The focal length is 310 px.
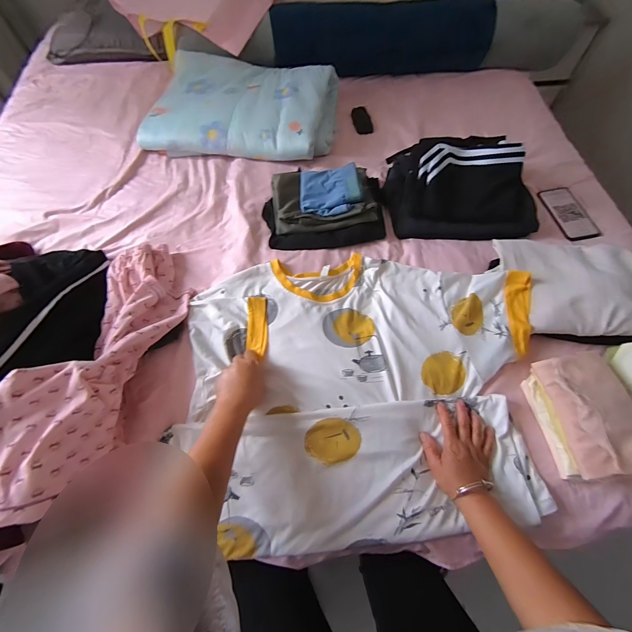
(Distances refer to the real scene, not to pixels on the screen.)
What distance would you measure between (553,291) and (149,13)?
1.400 m

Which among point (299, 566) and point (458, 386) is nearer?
point (299, 566)

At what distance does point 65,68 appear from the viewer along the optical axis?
1110mm

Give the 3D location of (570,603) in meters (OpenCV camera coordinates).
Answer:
(0.278, 0.314, 0.340)

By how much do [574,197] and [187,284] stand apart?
975mm

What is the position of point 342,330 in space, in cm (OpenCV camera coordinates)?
(5.2, 2.8, 62.2)

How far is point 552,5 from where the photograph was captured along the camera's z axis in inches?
36.25

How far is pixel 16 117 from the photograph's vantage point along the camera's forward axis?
0.994 metres

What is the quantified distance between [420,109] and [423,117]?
0.043m

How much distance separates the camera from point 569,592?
1.148ft

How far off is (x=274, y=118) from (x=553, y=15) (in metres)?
0.912

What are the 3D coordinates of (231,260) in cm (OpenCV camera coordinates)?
(-18.9, -12.5, 70.0)

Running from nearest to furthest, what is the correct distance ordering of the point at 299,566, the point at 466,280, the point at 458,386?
the point at 299,566, the point at 458,386, the point at 466,280

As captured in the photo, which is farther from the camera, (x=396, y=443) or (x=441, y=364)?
(x=441, y=364)

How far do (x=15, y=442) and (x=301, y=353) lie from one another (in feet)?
1.443

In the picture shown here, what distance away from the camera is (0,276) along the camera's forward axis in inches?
21.20

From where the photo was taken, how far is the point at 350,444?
1.714 ft

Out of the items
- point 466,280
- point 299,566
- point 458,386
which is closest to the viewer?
point 299,566

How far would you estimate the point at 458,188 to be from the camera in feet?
2.321

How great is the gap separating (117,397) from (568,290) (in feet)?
2.709

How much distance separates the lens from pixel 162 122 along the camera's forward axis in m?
0.867

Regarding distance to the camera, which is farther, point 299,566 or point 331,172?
point 331,172

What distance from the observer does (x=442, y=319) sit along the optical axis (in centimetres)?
63.0
